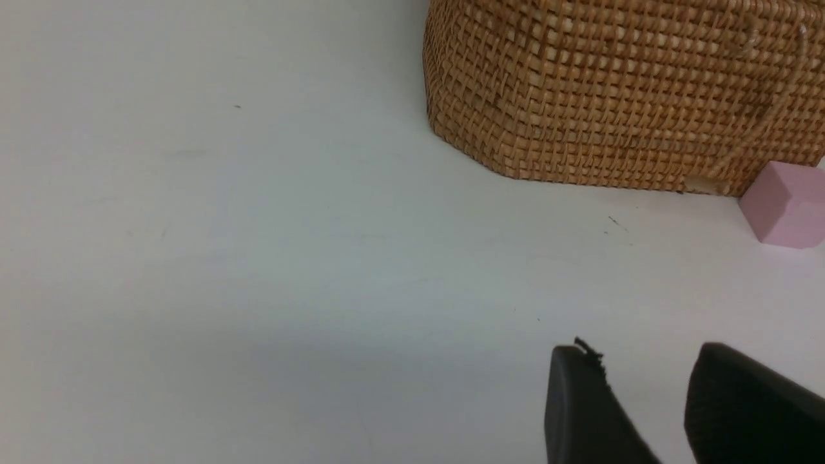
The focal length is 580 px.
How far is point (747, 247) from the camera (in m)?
0.331
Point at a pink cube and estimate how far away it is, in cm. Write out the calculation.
Position in the image: (783, 200)
Endpoints: (778, 245), (790, 164)
Size in pixels = √((790 - 778)² + (245 - 164)²) = 82 px
Real size ≈ 4.7 cm
Distance from the camera = focal length · real size / size in pixels = 580 · 4.7 / 82 = 33.2 cm
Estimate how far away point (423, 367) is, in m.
0.237
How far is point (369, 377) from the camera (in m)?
0.230
